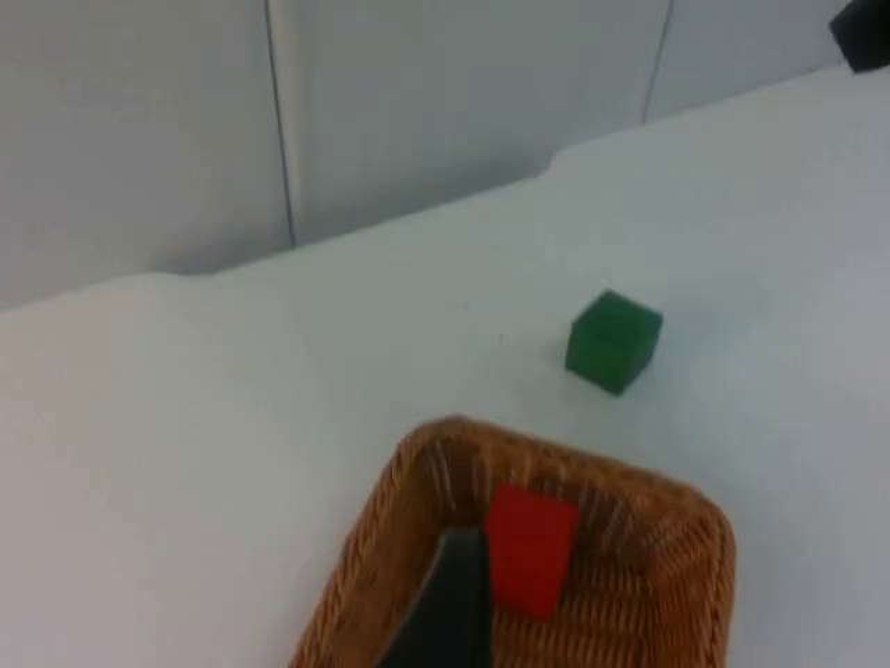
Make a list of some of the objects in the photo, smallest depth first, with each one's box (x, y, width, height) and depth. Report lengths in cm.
red block: [485, 486, 93, 135], 46.1 cm
brown wicker basket: [291, 419, 443, 249], 50.3 cm
green cube: [566, 291, 97, 104], 59.6 cm

